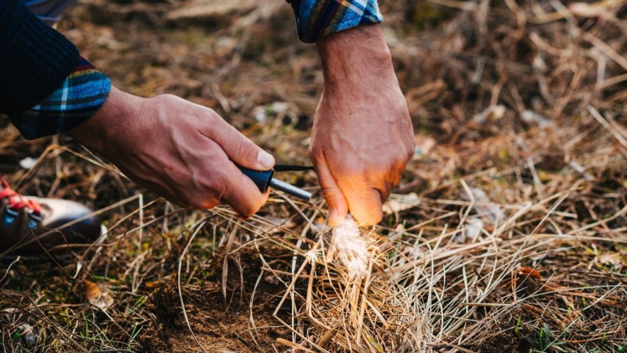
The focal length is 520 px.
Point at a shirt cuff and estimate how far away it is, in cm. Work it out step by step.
Pixel: (67, 103)
Edge pixels: (22, 135), (105, 76)
Size in the image = sqrt((105 - 22)^2 + (135 - 76)^2) = 102 px
Real size ≈ 10.5 cm
Distance from the camera = focal length * real size / size in the image = 520 * 10.5 / 102 = 53.5 cm
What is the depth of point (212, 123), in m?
0.548
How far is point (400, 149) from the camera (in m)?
0.610
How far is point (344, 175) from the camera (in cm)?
61.3
